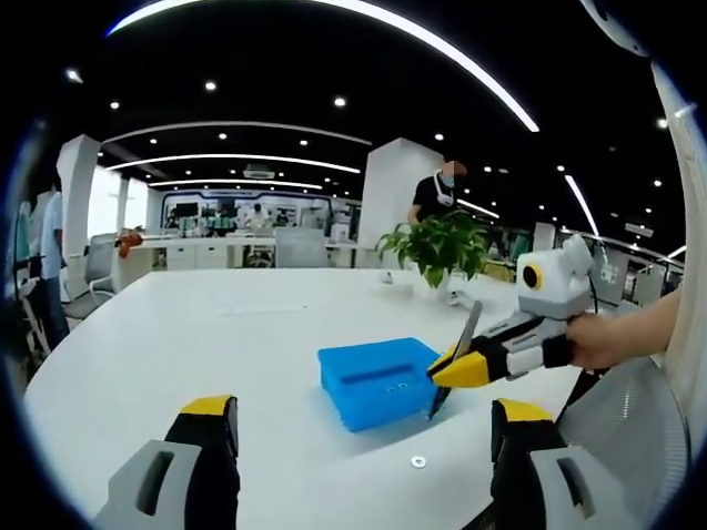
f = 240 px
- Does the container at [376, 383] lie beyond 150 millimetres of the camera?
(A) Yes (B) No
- A
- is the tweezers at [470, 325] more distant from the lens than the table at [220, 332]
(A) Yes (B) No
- B
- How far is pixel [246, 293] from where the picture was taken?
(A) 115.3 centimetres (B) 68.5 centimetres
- B
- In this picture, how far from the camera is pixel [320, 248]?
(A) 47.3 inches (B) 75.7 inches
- B
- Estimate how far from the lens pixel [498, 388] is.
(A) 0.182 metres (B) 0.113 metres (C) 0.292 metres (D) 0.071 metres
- C
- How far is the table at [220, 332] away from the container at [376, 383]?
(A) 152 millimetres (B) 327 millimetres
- B
